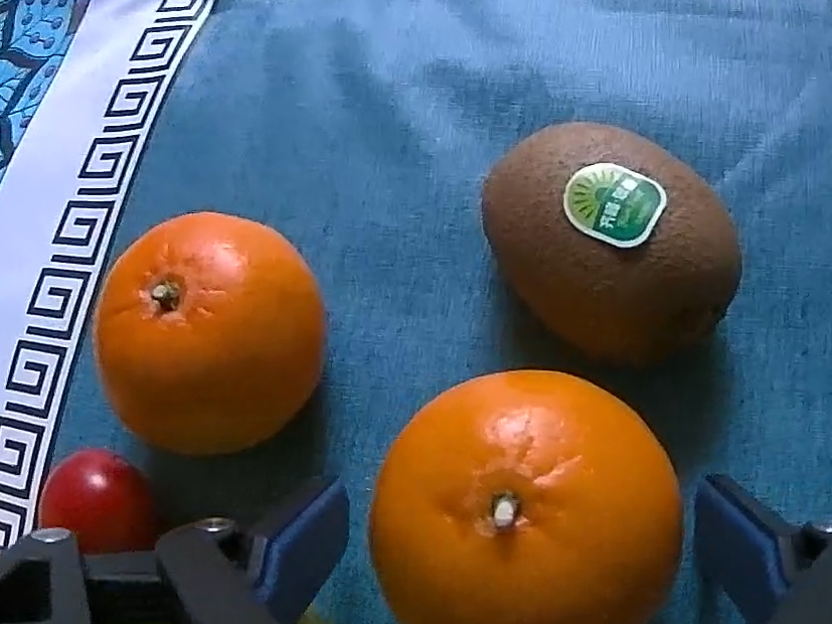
<question>If the wrist turned the camera toward the brown kiwi, would it be turning left or right?</question>
<answer>right</answer>
<question>Rejecting the object shown lower in the frame, which of the orange located at column 524, row 522 or the brown kiwi would be chosen?</question>
<answer>the brown kiwi</answer>
